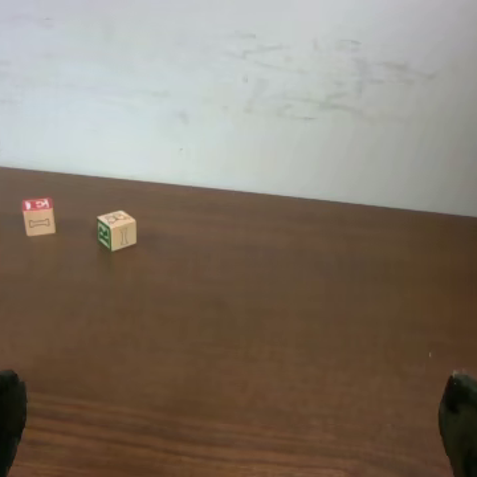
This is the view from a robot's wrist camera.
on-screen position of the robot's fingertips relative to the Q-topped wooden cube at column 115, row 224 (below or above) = below
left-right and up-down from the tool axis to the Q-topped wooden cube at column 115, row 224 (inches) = 5 left, 4 down
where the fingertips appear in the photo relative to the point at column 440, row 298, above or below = below
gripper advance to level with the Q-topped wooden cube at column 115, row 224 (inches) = 13
